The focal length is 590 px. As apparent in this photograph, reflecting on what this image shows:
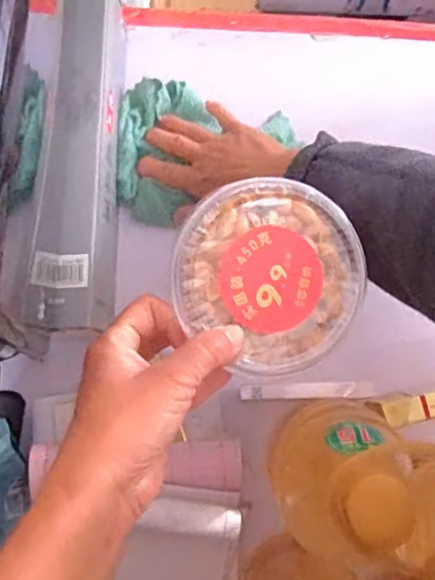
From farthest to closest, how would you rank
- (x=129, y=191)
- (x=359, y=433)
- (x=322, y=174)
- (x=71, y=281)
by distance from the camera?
(x=129, y=191) → (x=71, y=281) → (x=322, y=174) → (x=359, y=433)

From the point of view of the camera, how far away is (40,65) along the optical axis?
453 millimetres

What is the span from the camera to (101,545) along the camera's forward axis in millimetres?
273

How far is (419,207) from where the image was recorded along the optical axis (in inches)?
12.74

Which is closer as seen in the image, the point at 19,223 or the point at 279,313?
the point at 279,313

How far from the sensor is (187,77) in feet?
1.835

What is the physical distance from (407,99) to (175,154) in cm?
25.5

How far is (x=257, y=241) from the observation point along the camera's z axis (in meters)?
0.328

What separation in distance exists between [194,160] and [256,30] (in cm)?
16.7

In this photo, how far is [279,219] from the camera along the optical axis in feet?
1.134

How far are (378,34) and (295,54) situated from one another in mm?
86

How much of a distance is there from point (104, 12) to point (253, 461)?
39.4cm

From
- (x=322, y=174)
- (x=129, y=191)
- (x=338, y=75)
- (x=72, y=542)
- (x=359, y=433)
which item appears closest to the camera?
(x=72, y=542)

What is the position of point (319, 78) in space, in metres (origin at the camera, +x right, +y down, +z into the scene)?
(0.104, -0.217, 0.576)

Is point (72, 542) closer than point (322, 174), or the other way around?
point (72, 542)

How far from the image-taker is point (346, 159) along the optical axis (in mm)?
368

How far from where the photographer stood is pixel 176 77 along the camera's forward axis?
1.827ft

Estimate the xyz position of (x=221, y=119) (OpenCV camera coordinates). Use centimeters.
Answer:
(0.4, -15.0, 50.2)

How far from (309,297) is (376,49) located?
0.352m

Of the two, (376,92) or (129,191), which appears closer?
(129,191)

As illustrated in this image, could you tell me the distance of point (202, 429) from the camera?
1.595ft

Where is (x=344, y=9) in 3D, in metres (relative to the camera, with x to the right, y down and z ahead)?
(0.150, -0.334, 0.660)
